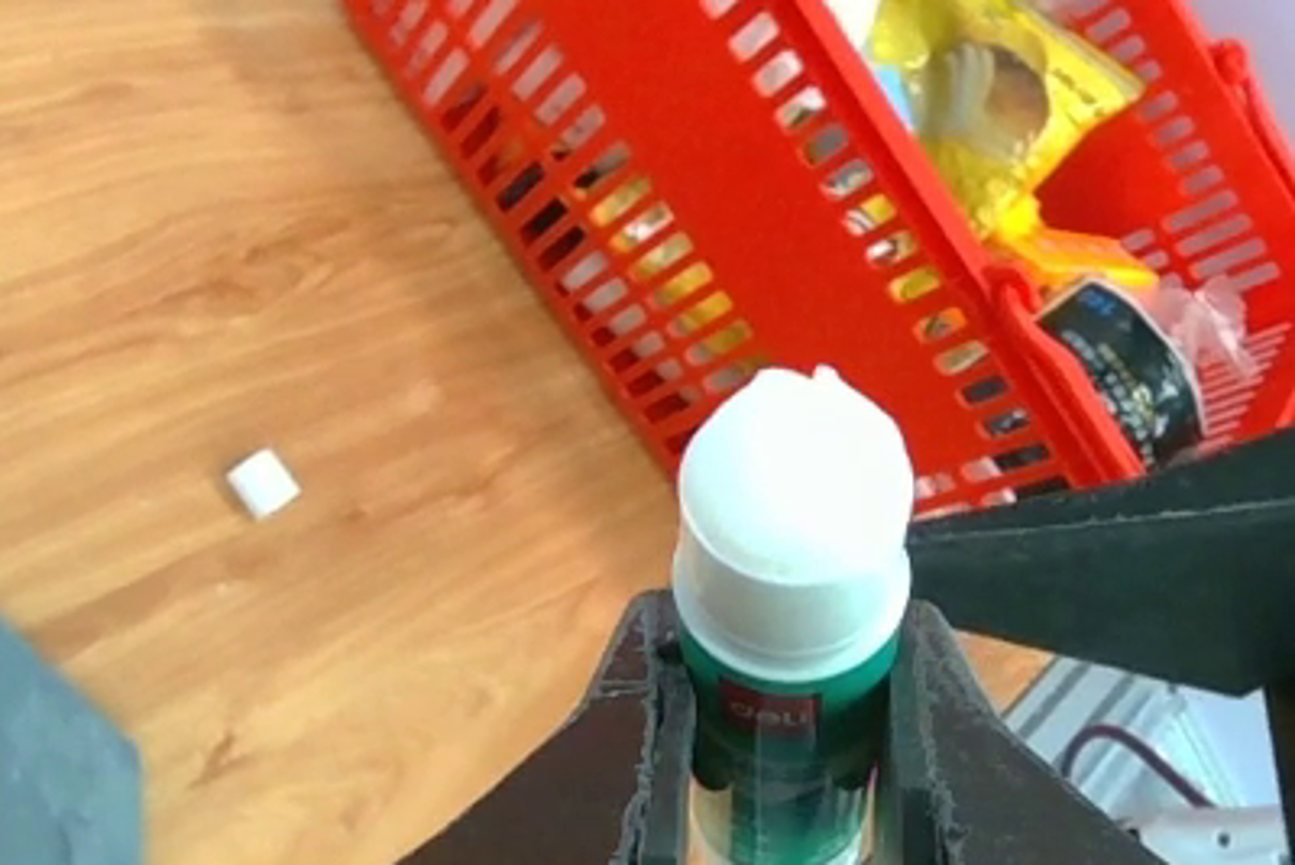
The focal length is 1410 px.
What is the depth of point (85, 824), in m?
0.45
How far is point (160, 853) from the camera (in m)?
0.47
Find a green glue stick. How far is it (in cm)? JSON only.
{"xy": [798, 487], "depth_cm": 10.0}
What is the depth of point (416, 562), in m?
0.57
